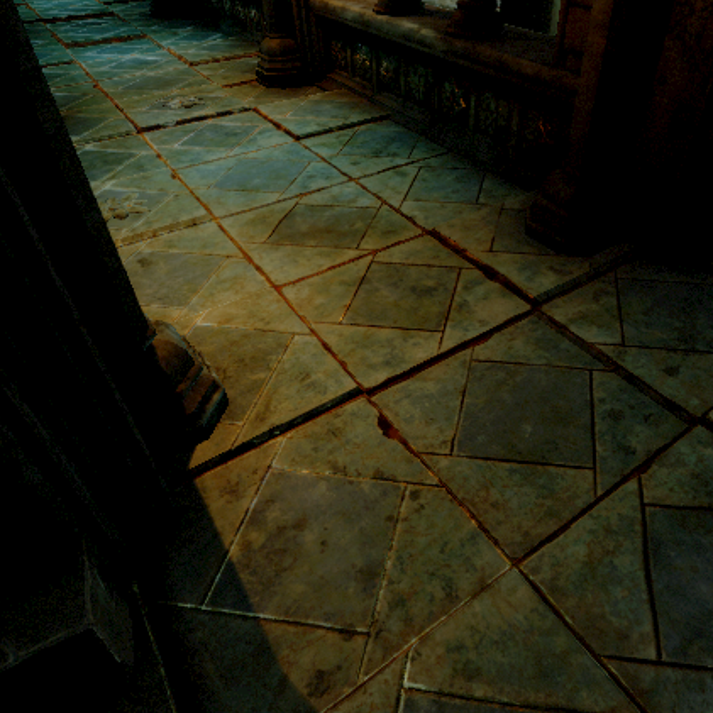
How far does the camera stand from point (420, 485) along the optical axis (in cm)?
196

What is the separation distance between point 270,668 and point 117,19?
9689 mm

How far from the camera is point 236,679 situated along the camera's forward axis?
158cm

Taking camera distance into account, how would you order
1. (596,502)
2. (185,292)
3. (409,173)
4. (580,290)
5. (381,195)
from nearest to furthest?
1. (596,502)
2. (580,290)
3. (185,292)
4. (381,195)
5. (409,173)

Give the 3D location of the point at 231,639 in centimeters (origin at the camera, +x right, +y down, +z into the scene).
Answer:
(-34, 80, 166)

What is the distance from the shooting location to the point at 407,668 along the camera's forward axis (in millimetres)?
1505

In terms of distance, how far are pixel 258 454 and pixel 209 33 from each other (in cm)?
736

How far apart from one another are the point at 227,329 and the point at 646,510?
1915 mm

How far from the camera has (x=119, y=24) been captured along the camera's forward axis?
25.7 feet

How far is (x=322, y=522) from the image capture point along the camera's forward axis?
6.22ft

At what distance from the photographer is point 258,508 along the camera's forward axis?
1.96m

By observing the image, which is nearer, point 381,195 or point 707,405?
point 707,405

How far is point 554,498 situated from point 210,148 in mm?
3789

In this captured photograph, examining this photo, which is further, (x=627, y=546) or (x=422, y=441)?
(x=422, y=441)

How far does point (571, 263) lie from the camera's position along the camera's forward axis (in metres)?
2.82

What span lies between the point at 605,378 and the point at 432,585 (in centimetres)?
120

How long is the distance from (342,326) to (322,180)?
165 cm

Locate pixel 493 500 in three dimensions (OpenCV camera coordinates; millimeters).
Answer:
(494, 509, 1914)

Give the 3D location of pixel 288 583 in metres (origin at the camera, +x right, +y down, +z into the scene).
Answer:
(-0.20, 0.69, 1.76)

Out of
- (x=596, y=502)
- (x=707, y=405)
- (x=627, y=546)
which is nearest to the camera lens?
(x=627, y=546)

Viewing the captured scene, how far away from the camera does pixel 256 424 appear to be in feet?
7.19

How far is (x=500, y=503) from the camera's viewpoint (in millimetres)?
1902

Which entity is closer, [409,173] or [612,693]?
[612,693]
